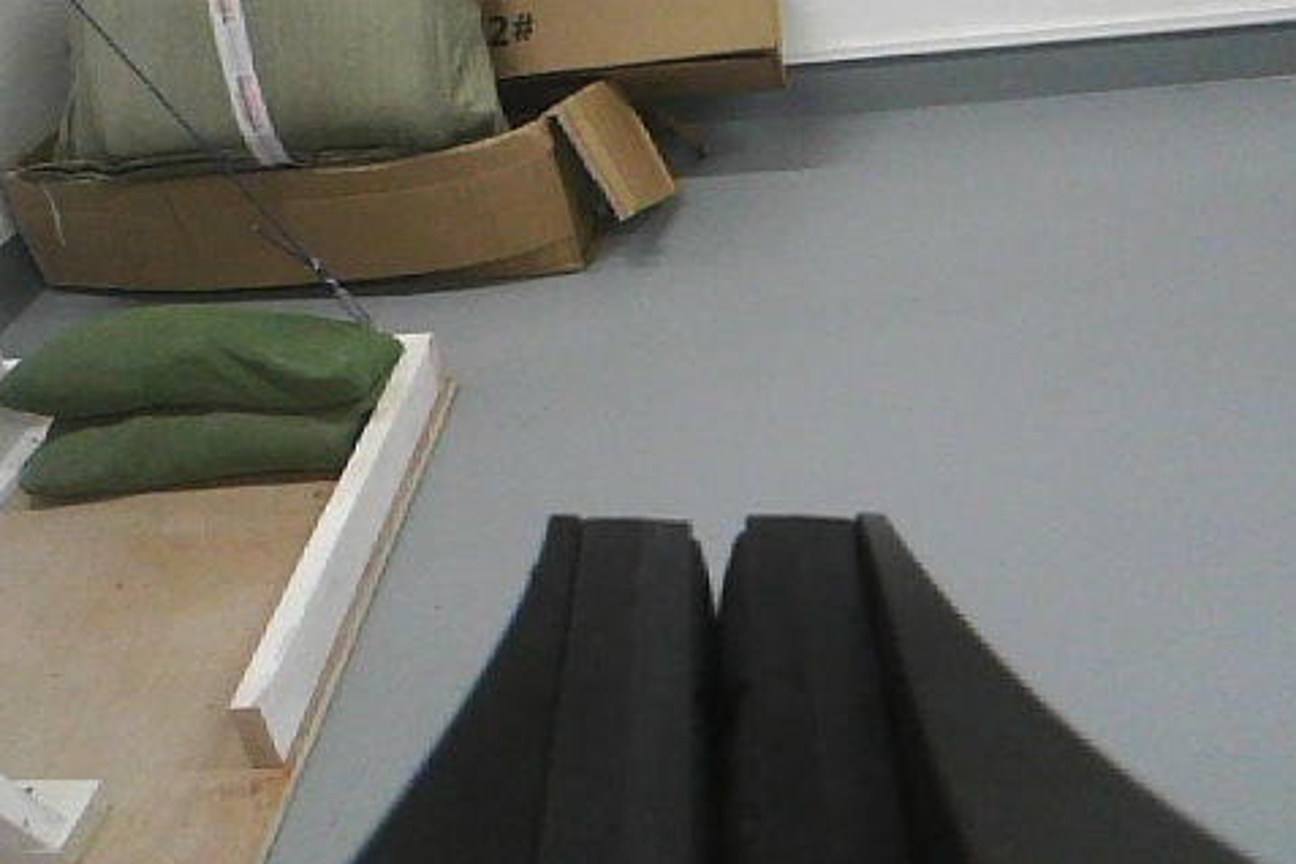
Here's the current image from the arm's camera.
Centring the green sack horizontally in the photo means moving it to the right.
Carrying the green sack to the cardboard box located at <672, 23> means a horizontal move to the right in the frame.
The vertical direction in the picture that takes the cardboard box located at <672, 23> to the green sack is down.
